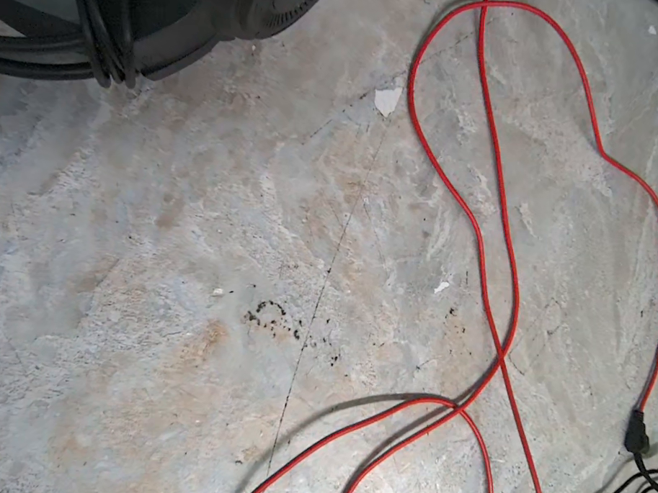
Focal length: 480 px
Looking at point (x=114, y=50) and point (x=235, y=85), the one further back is point (x=235, y=85).
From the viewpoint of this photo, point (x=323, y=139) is 0.283 m away.
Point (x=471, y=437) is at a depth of 0.301 m.
